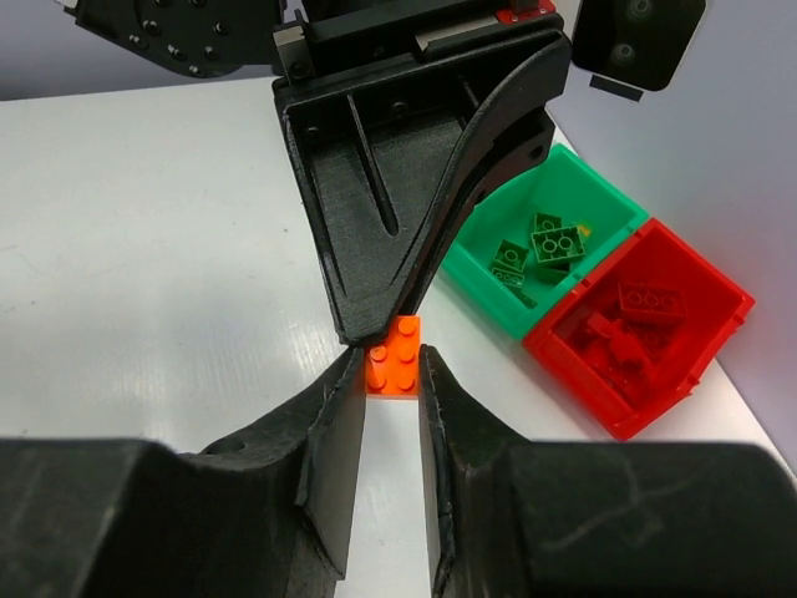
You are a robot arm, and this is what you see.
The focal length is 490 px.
left/right distance from the fingertips to the red bin located at (x=724, y=289)
Tell me briefly.
11.6in right.

Please report the distance between the lens and the green bin located at (x=594, y=186). Tell me briefly.
19.4in or so.

lateral delta fingertips to the green bin located at (x=594, y=186)
Answer in a sentence.
It comes to 7.5in right.

how far ahead along the gripper direction is the red bin located at (x=724, y=289)
Tell me briefly.
8.4in more.

